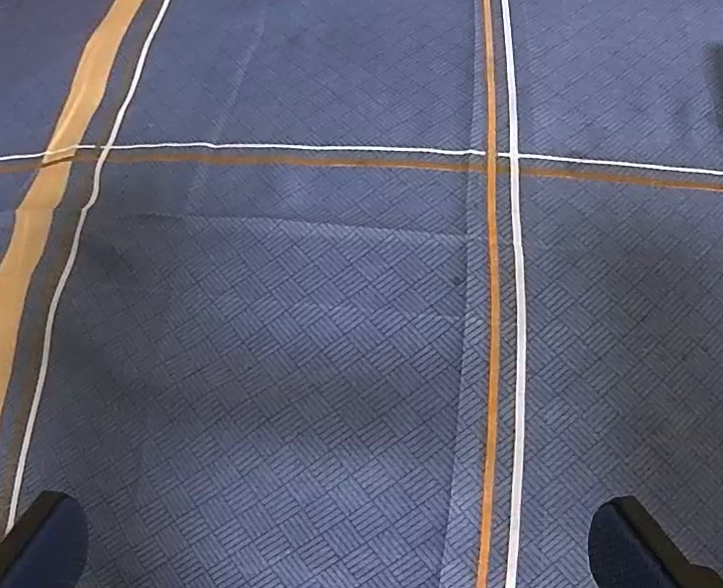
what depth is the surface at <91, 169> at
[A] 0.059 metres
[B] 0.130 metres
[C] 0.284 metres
C
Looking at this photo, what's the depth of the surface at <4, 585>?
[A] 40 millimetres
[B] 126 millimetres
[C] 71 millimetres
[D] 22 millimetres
C
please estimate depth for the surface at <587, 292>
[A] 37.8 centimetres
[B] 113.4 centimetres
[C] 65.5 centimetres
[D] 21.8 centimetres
D
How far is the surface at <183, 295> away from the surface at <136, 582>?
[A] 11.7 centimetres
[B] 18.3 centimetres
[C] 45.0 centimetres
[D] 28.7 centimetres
A
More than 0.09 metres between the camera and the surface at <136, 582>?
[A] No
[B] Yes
B
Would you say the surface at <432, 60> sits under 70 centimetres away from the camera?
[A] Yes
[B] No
A
